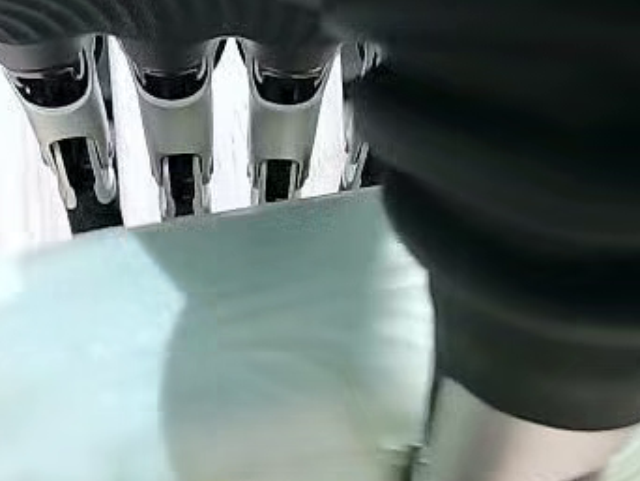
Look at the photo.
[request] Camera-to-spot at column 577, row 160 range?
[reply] Approximately 5.1 cm.
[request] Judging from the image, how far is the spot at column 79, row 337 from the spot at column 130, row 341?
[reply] Approximately 0.9 cm.
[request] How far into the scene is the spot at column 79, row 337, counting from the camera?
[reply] Approximately 9.4 cm.
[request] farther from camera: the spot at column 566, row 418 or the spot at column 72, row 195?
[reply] The spot at column 72, row 195.
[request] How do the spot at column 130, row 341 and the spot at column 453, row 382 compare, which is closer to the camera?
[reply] The spot at column 453, row 382.
